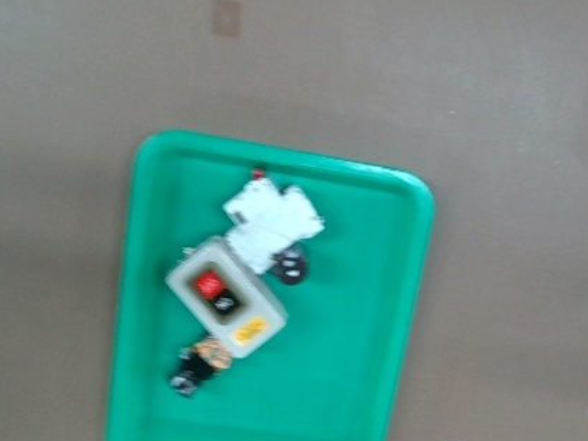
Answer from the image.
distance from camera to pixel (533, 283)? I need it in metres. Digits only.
0.524
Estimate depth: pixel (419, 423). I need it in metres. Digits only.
0.547
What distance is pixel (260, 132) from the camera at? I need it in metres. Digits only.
0.493
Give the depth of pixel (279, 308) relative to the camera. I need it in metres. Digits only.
0.484
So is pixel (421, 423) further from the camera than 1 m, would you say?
no
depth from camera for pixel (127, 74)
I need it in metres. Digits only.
0.483
